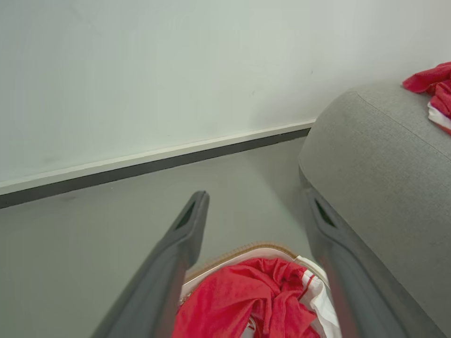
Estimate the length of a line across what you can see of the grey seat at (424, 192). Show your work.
Real size ≈ 40.6 cm
Opposite edges: (424, 95), (424, 311)
Size in the image = 311 - 95 = 216 px
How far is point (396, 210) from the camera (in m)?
0.402
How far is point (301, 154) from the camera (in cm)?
59.2
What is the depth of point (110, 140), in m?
0.514
